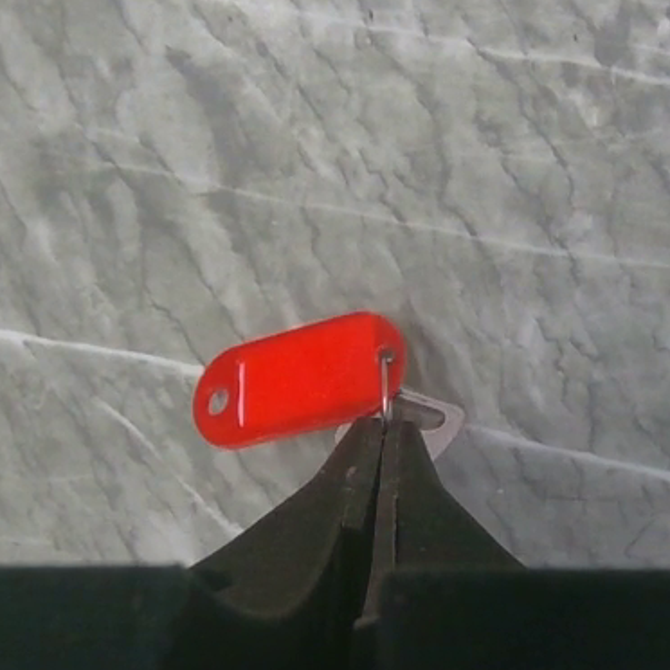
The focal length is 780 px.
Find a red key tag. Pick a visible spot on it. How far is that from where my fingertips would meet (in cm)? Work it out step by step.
Where the fingertips would meet: at (383, 438), depth ≈ 14.9 cm
Red key tag: at (296, 380), depth ≈ 15.1 cm
Ahead = object depth - fingertip depth = 15.1 - 14.9 = 0.2 cm
Right of the fingertips ≈ -1.7 cm
Down from the fingertips ≈ -1.1 cm
Straight-line distance = sqrt(ahead^2 + right^2 + down^2) = sqrt(0.2^2 + (-1.7)^2 + (-1.1)^2) = 2.0 cm
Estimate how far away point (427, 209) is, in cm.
15.2
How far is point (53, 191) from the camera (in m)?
0.164
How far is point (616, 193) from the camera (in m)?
0.145
